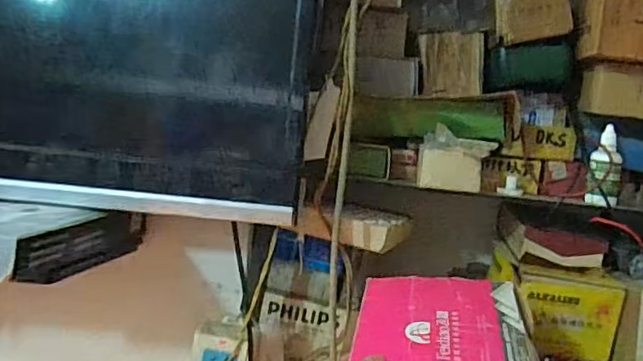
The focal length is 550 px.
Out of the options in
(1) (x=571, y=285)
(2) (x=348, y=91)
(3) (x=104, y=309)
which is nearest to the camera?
(2) (x=348, y=91)

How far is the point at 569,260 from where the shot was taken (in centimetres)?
62.6

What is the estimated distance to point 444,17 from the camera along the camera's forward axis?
0.66m

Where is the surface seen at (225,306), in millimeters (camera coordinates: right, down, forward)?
(-100, 141, 644)

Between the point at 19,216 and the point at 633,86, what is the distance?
626 millimetres

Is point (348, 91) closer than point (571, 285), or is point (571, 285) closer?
point (348, 91)

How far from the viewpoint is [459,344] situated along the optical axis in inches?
17.76

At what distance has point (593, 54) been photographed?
569 millimetres

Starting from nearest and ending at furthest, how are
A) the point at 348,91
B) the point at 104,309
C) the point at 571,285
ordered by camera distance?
the point at 348,91
the point at 571,285
the point at 104,309

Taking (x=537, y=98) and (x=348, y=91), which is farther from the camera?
(x=537, y=98)

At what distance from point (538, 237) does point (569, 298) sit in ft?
0.27

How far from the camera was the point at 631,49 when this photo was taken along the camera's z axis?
1.790ft

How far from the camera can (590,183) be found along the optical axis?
0.60 metres

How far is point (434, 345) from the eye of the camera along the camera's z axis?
17.72 inches

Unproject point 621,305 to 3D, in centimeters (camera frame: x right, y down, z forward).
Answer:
(35.4, 14.8, 60.1)

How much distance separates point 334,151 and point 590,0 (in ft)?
1.10

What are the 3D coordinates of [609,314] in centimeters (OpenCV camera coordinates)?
(33.9, 15.8, 60.0)

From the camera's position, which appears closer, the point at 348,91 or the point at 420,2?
the point at 348,91

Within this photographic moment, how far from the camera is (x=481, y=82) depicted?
66.4 centimetres

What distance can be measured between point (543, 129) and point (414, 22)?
205 millimetres

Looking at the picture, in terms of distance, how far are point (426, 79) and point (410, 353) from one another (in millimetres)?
353

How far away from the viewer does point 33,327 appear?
0.69m

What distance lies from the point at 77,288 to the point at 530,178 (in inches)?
20.97
